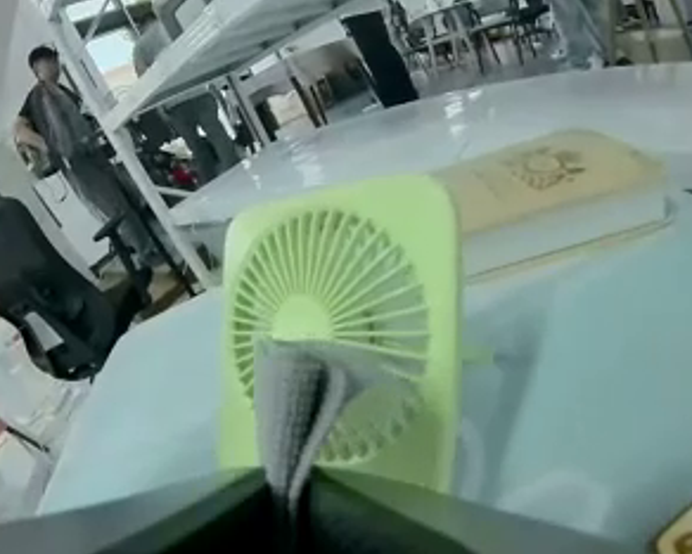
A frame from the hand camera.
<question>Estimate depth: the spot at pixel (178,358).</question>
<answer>around 335 mm</answer>
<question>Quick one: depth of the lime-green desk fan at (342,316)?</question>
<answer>around 146 mm</answer>
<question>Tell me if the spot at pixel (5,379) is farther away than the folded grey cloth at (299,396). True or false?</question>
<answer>true</answer>
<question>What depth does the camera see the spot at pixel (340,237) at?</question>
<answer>around 150 mm</answer>
